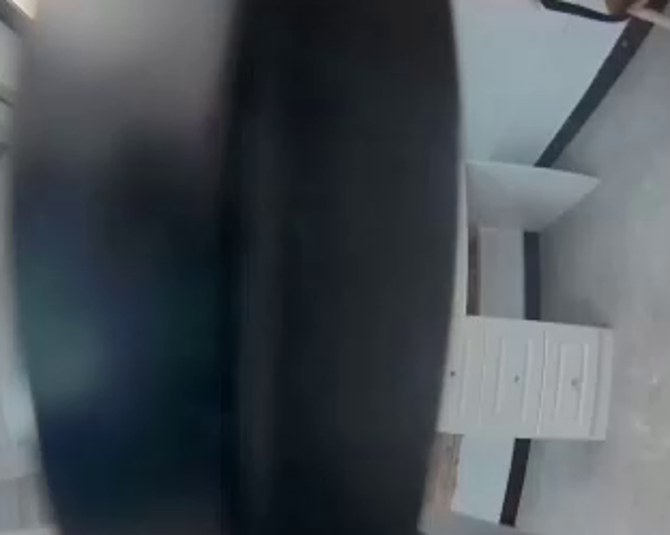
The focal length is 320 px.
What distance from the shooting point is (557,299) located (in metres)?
1.451

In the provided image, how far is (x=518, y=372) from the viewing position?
1003 millimetres

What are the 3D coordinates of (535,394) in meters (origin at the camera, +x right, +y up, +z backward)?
(0.696, -0.404, -0.977)

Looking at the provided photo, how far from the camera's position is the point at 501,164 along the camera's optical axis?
121.6 cm

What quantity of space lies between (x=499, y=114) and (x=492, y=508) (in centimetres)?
188.5

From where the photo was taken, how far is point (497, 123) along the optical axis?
4.420 ft

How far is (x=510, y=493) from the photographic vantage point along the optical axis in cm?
137.1

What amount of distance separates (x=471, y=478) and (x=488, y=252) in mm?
1200

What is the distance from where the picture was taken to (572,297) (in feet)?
4.337

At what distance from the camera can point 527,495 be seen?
1.305 meters

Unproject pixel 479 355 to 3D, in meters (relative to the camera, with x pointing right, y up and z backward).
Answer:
(0.493, -0.282, -1.033)

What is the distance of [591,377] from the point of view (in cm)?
96.4

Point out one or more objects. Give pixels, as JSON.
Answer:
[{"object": "keyboard", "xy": [290, 269]}]
